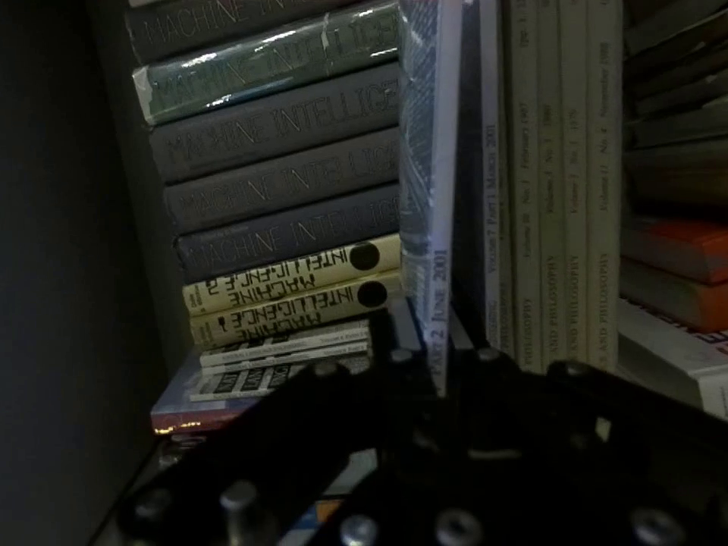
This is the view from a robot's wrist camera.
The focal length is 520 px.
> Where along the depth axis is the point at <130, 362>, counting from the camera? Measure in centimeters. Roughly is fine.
Estimated at 51 cm.
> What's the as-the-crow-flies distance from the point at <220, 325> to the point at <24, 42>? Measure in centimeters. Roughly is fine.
Best guess: 28 cm.
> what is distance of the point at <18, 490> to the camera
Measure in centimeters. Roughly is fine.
It's 33 cm away.
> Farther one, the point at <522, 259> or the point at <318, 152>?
The point at <318, 152> is more distant.
